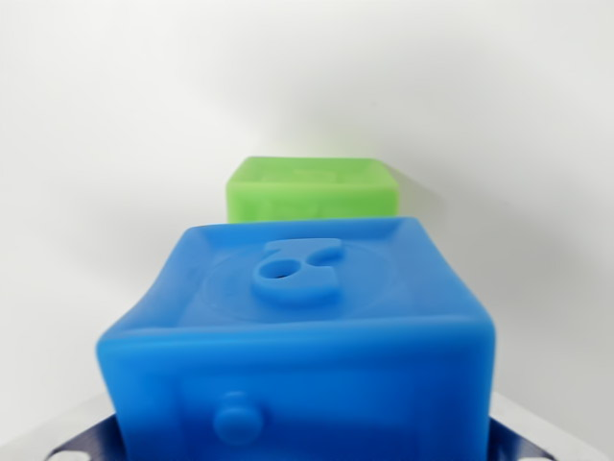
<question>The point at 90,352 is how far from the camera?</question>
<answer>23.8 centimeters.</answer>
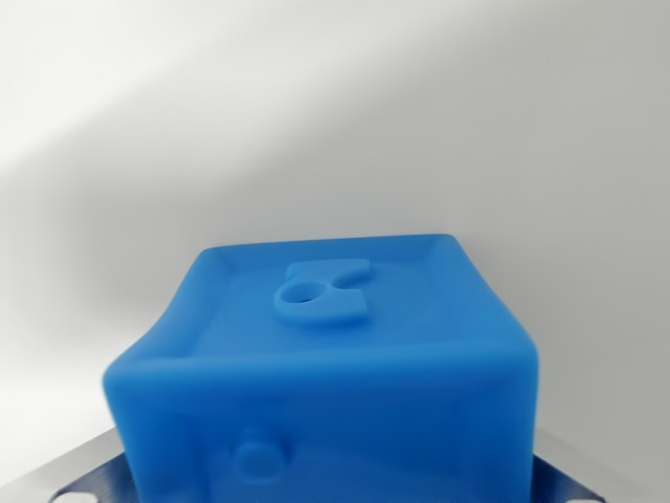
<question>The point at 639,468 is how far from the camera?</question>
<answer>14.0 centimeters.</answer>
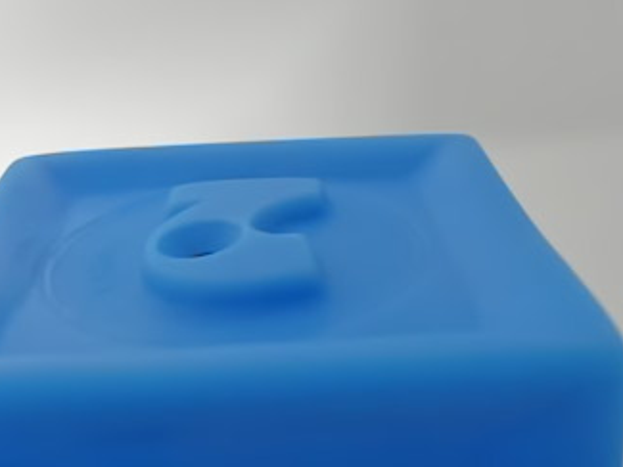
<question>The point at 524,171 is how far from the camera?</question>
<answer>20.6 centimeters.</answer>
